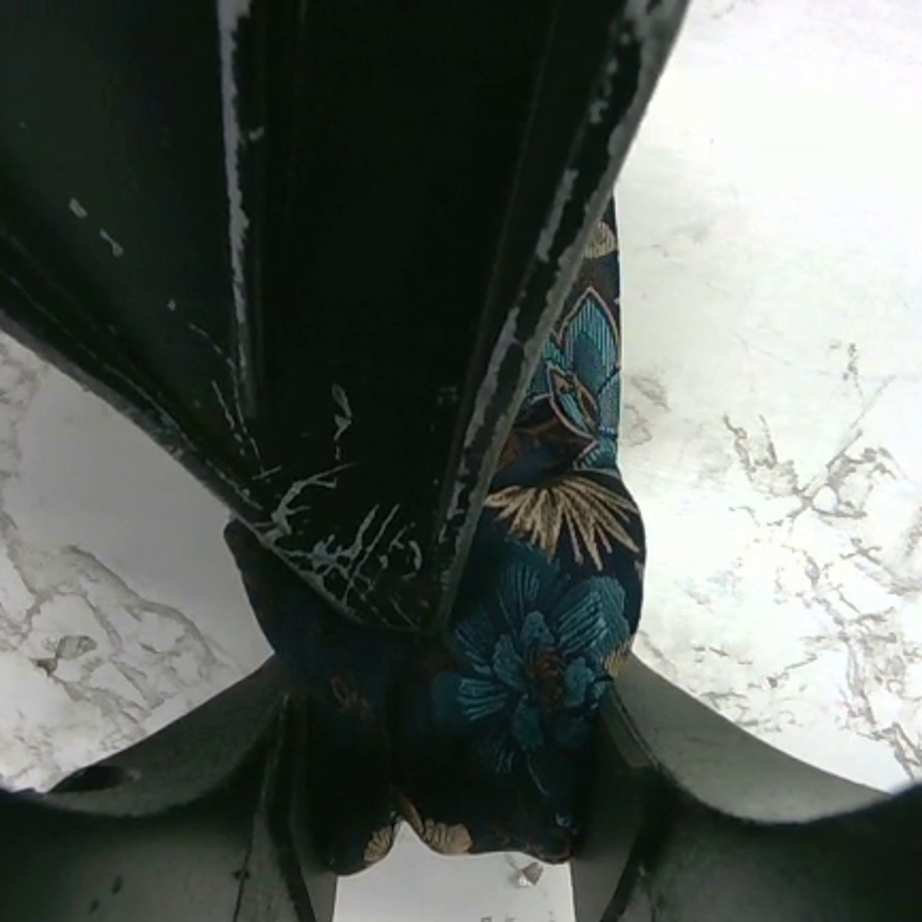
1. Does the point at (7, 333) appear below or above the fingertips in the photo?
above
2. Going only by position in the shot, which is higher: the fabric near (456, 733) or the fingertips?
the fingertips
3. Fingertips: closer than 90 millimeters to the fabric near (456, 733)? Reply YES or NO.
YES
